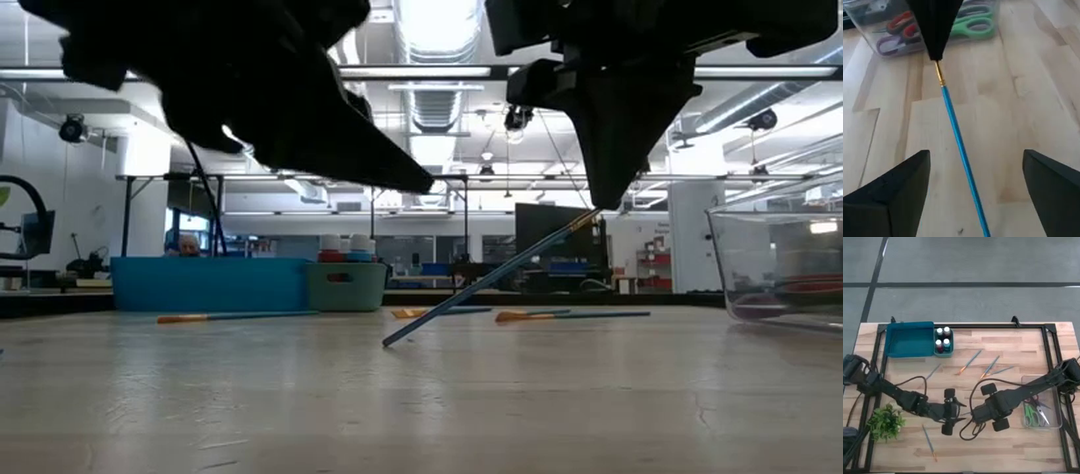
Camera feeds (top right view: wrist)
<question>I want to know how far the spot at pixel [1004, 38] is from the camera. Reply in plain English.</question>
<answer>33.8 centimeters, roughly.</answer>
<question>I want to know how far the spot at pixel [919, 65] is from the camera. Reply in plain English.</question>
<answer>33.0 centimeters, roughly.</answer>
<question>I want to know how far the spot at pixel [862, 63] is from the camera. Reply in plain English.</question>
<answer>36.6 centimeters, roughly.</answer>
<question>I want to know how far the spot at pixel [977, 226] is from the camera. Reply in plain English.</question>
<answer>16.9 centimeters, roughly.</answer>
